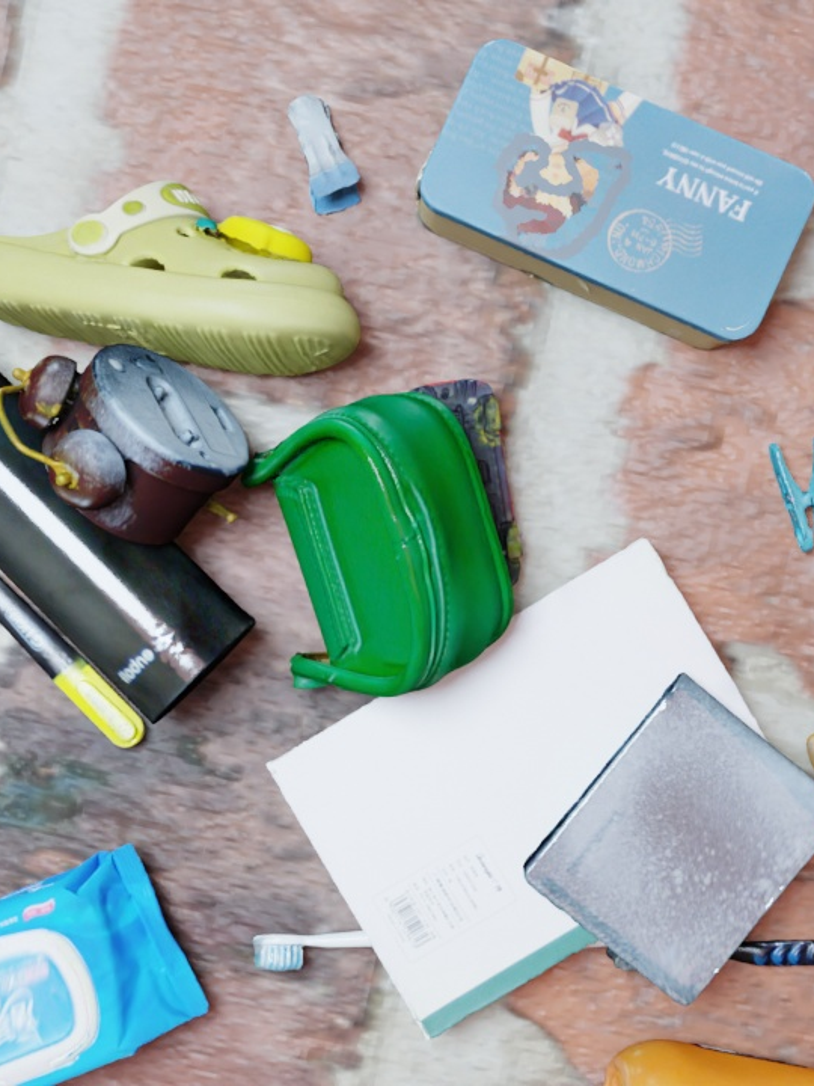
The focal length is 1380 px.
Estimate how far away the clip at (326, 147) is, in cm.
66.9
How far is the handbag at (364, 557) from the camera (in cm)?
62.8
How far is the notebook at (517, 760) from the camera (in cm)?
64.7
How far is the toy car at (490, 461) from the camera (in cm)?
66.0
